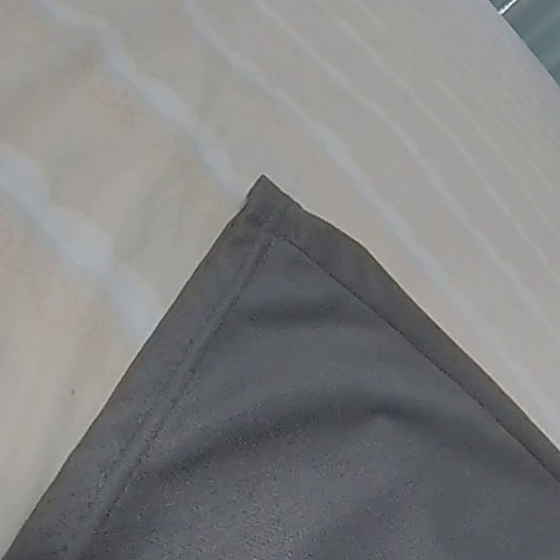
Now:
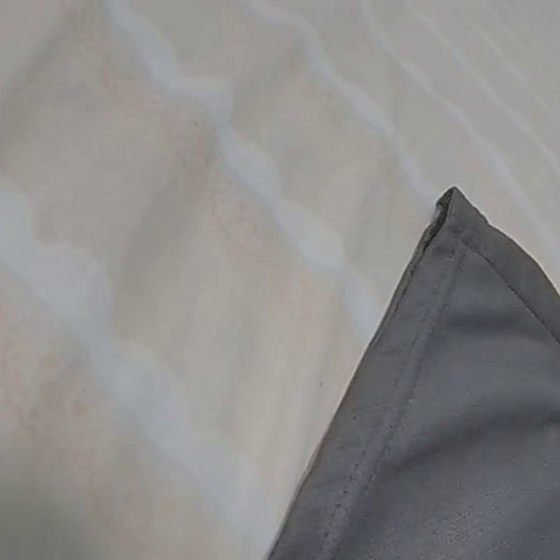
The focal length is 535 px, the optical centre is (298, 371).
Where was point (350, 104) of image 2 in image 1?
[148, 100]
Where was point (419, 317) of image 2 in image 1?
[204, 312]
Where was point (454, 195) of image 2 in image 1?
[262, 184]
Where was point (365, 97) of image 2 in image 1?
[170, 92]
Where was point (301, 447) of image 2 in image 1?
[47, 458]
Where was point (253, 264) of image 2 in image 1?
[2, 274]
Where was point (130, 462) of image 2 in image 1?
out of view
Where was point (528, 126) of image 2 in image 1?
[383, 109]
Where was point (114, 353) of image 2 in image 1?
out of view
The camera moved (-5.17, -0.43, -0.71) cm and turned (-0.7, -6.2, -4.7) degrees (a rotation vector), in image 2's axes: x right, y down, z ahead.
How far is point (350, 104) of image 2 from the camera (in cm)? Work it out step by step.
In image 1: (148, 100)
Lens distortion: too large to triangulate
Estimated depth: about 21.1 cm
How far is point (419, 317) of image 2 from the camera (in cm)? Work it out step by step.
In image 1: (204, 312)
Lens distortion: small
Without the rotation = (204, 312) rotated by (0.7, 6.2, 4.7) degrees = (268, 301)
Parallax in x = 268 - 419 = -151 px
Pixels from centre = 268 - 298 = -30 px
Depth = (focal length * move right - pixels from centre * move ahead) / parallax = (535 * (-5.17) - (-30) * (-0.71)) / (-151) = (-2765.95 - 21.3) / (-151) = -2787.25 / (-151) = 18.5 cm
